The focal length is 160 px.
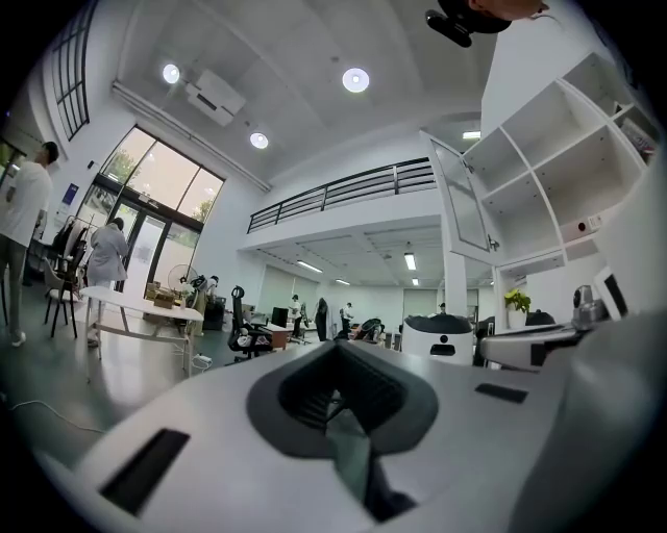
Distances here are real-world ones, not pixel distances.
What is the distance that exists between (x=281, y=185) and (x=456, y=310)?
5204 millimetres

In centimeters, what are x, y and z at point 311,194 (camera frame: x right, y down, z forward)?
(-56.0, -172.6, 356.4)

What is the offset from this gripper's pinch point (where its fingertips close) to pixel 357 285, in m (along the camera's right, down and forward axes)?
(0.878, 0.704, 5.735)

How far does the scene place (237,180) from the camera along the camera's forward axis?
4.245 meters

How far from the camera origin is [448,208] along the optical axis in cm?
45.2

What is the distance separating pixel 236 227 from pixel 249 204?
936 mm

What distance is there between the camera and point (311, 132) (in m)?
3.374

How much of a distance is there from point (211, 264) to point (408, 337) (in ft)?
15.793

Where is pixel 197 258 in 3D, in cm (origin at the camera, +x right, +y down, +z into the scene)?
(-365.4, -18.9, 342.1)

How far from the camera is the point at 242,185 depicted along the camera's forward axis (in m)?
4.395

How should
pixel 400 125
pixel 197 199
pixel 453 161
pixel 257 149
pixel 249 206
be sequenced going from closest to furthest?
pixel 453 161 < pixel 400 125 < pixel 197 199 < pixel 257 149 < pixel 249 206

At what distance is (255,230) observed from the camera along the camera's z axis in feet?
14.440

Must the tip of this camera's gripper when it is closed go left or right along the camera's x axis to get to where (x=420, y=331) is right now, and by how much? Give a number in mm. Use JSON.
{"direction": "right", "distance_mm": 588}

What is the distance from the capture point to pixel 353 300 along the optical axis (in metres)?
5.858

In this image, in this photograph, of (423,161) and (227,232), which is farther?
(227,232)

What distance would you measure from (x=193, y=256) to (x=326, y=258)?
379.4cm

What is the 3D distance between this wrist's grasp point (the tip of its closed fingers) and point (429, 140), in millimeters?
919

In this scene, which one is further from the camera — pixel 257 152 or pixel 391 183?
pixel 257 152

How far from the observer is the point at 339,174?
331.4 centimetres

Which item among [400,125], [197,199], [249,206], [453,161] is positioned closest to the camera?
[453,161]

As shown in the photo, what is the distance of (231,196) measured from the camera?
4159 millimetres

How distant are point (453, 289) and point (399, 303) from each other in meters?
3.830

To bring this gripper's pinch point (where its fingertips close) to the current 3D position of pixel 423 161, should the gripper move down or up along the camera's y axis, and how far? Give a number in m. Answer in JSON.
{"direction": "up", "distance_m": 1.948}

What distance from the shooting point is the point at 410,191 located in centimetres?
237.9

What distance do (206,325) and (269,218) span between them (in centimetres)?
321.9

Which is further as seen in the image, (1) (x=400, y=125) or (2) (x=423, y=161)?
(1) (x=400, y=125)

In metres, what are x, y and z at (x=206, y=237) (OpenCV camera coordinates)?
(-3.539, -0.776, 3.636)
